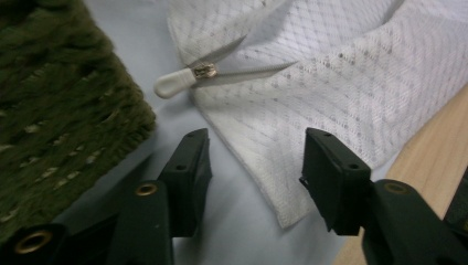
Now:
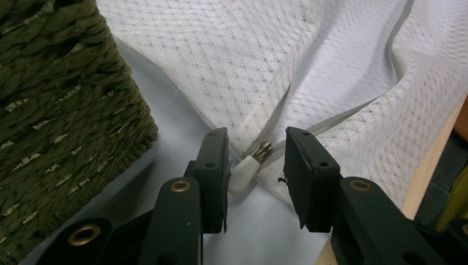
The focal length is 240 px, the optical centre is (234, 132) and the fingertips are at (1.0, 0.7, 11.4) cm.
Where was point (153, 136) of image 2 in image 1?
[150, 125]
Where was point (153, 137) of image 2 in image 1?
[150, 126]
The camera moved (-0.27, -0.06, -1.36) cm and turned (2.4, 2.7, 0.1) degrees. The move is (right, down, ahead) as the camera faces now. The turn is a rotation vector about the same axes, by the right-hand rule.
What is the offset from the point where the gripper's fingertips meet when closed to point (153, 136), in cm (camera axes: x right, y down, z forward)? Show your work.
In image 1: (150, 125)
Lens distortion: small
Without the rotation = (150, 125) rotated by (-2.4, -2.7, -0.1) degrees = (137, 135)
Disparity in x = 137 - 153 = -16 px
Pixels from centre = 137 - 234 = -97 px
Depth = (focal length * move right - pixels from centre * move ahead) / disparity = (240 * (-0.27) - (-97) * (-1.36)) / (-16) = (-64.8 - 131.92) / (-16) = -196.72 / (-16) = 12.3 cm
Right of the camera = (x - centre x) * depth / focal length = (153 - 234) * 12.3 / 240 = -4.2 cm
Down from the camera = (y - centre y) * depth / focal length = (136 - 132) * 12.3 / 240 = 0.2 cm
Offset = (right, down, depth) - fingertips = (-4.2, 0.2, 12.3) - (1.0, 0.7, 11.4) = (-5.2, -0.5, 0.9) cm
Is that point where the fingertips would close? no
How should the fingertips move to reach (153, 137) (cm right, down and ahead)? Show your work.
In image 1: (150, 126)
Lens distortion: small
Without the rotation = (150, 126) rotated by (-2.4, -2.7, -0.1) degrees = (137, 136)
Disparity in x = 137 - 153 = -16 px
Pixels from centre = 137 - 234 = -97 px
Depth = (focal length * move right - pixels from centre * move ahead) / disparity = (240 * (-0.27) - (-97) * (-1.36)) / (-16) = (-64.8 - 131.92) / (-16) = -196.72 / (-16) = 12.3 cm
Right of the camera = (x - centre x) * depth / focal length = (153 - 234) * 12.3 / 240 = -4.2 cm
Down from the camera = (y - centre y) * depth / focal length = (137 - 132) * 12.3 / 240 = 0.3 cm
Offset = (right, down, depth) - fingertips = (-4.2, 0.3, 12.3) - (1.0, 0.7, 11.4) = (-5.2, -0.4, 0.9) cm
Is that point where the fingertips would close? no
